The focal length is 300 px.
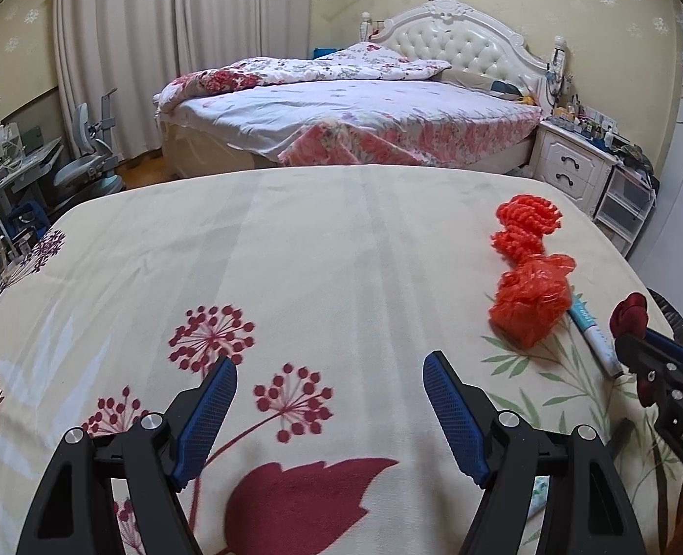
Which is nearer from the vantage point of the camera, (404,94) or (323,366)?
(323,366)

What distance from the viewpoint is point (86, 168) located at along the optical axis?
1.312 m

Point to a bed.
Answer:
(350, 115)

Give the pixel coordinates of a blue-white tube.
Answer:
(592, 328)

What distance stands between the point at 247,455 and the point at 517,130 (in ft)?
5.403

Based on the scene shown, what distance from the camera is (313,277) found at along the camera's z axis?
0.700 feet

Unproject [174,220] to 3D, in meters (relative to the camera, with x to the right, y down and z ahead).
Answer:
(-0.171, -0.059, 0.271)

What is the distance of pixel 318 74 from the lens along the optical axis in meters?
1.180

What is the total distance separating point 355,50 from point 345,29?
794mm

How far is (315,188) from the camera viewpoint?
31.4cm

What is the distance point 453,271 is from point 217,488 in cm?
21.3

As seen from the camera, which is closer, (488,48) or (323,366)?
(323,366)

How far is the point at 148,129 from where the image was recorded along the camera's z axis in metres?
2.011

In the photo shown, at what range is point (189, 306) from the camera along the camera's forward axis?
7.46 inches

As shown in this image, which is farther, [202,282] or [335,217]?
[335,217]

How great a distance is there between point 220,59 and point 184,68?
1.193 ft

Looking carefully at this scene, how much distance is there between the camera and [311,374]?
158 mm

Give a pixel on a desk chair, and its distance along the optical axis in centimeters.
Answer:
(86,169), 130.9 centimeters

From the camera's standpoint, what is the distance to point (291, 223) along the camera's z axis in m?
0.264

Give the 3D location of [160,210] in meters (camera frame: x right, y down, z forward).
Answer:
(-0.204, -0.077, 0.289)
